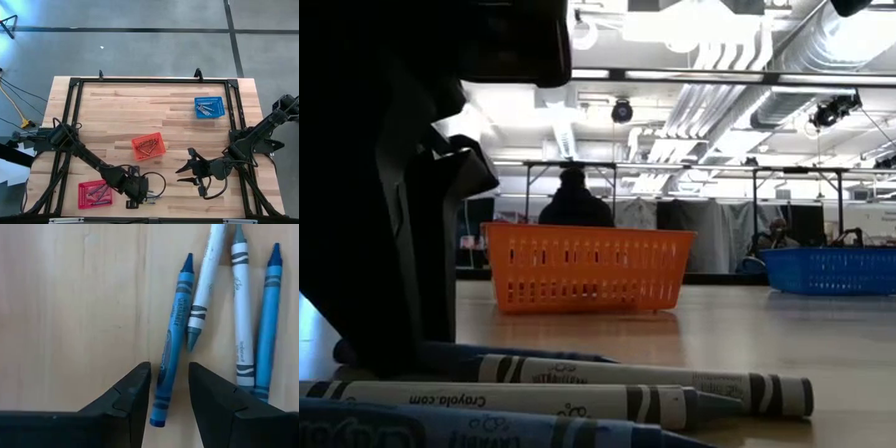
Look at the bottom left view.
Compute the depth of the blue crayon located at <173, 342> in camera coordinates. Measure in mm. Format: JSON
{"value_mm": 102}
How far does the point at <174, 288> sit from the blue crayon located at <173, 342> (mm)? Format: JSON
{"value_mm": 30}
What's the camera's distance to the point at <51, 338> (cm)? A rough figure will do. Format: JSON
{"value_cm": 10}
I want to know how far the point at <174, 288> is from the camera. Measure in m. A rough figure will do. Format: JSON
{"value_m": 0.11}
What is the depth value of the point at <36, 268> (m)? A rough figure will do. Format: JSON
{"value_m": 0.10}
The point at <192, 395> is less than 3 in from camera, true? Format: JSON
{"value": false}
